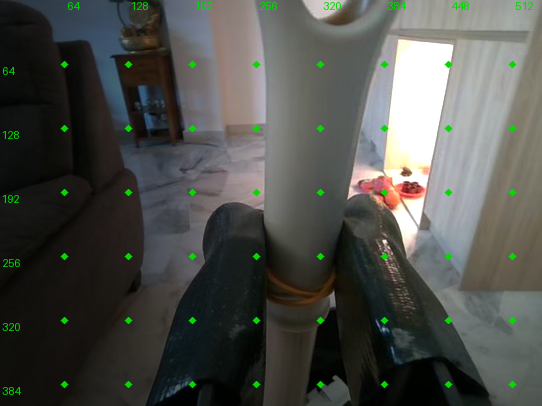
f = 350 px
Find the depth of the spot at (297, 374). about 12.4 centimetres
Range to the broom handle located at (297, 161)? about 7.1 centimetres
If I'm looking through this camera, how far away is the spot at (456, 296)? about 113.9 centimetres
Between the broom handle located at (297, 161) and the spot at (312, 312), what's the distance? about 4.9 centimetres
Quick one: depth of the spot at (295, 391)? about 13.0 centimetres
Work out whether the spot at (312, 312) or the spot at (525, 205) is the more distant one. the spot at (525, 205)
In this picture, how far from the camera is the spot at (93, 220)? about 86.9 centimetres
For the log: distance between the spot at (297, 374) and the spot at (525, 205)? about 113.1 centimetres
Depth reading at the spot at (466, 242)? about 111.9 centimetres
